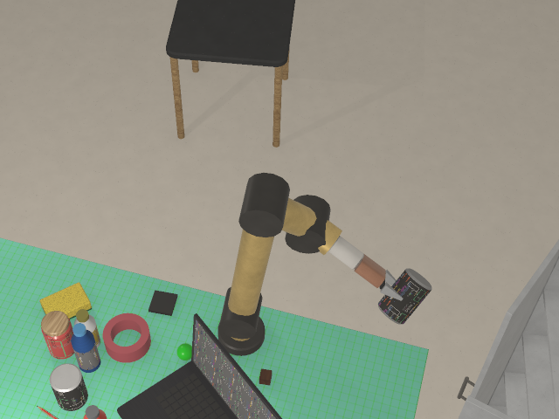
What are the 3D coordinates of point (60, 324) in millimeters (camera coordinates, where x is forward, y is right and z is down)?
(2135, -525, 275)

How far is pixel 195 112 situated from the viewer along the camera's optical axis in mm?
3628

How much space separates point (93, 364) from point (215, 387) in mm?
305

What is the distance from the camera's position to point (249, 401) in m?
2.007

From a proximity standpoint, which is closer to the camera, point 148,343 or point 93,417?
point 93,417

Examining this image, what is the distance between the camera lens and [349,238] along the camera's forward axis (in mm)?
3259

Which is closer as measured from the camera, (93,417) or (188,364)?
(93,417)

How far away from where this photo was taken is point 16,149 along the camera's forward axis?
137.08 inches

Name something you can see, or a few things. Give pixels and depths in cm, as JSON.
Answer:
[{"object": "ball", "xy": [184, 352], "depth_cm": 219.5}]

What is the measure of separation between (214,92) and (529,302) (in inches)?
74.07

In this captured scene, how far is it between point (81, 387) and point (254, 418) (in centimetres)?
41.6

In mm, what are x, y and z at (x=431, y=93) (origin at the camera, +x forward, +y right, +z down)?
(3725, 634, -484)

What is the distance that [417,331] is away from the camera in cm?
302.9

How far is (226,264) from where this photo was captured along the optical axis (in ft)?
10.426

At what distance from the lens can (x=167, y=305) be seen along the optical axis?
7.583ft

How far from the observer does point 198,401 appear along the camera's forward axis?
2146 millimetres

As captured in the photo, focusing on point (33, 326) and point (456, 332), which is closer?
point (33, 326)

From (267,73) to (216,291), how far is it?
1.103 m
